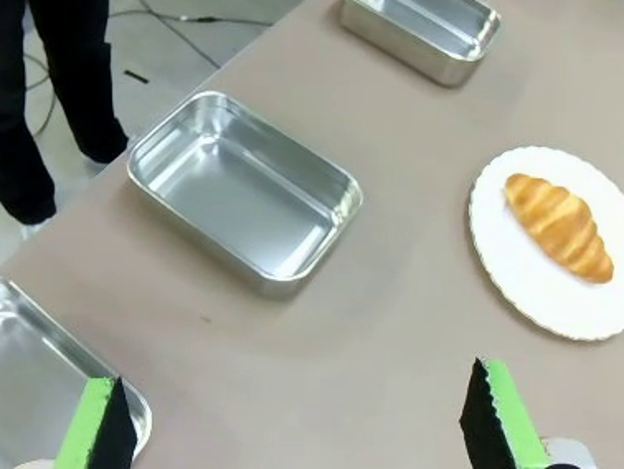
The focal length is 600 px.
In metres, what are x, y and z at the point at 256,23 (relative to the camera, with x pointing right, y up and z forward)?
(-0.182, 0.726, 1.977)

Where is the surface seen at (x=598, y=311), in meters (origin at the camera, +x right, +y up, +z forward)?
(0.286, -0.076, 0.548)

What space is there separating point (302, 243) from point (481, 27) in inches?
15.10

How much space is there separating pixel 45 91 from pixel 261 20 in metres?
0.776

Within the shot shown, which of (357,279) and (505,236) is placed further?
(505,236)

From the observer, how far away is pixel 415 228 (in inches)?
22.52

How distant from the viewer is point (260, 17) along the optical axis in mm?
1996

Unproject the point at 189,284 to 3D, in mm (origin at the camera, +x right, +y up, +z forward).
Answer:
(-104, -43, 501)

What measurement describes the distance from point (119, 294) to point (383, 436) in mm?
248

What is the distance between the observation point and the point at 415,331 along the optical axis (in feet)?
1.699

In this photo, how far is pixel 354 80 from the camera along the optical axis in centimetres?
65.6

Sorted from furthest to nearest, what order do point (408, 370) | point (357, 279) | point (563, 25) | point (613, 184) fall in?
point (563, 25)
point (613, 184)
point (357, 279)
point (408, 370)

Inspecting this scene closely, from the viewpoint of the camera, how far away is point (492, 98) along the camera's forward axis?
2.244 feet

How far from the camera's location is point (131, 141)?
65.20 inches

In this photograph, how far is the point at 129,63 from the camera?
5.891 ft

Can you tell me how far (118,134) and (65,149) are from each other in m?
0.239

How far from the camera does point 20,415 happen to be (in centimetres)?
41.8

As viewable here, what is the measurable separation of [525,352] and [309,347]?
20.4 cm

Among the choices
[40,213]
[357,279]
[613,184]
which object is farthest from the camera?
[40,213]

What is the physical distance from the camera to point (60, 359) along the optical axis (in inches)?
17.59

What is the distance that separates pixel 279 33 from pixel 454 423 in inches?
18.23

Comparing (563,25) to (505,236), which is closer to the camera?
(505,236)

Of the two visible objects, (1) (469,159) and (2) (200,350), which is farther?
(1) (469,159)
